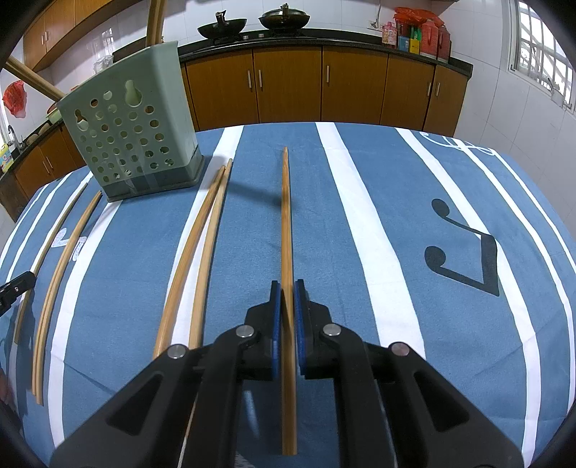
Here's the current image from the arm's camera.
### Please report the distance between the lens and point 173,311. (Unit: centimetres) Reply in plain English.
The camera's distance to point 173,311 comes out to 12.1 cm.

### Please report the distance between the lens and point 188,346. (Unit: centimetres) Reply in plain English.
The camera's distance to point 188,346 comes out to 10.8 cm.

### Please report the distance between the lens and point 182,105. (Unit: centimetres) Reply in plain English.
The camera's distance to point 182,105 comes out to 16.6 cm.

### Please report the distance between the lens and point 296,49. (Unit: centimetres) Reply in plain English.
The camera's distance to point 296,49 comes out to 88.5 cm.

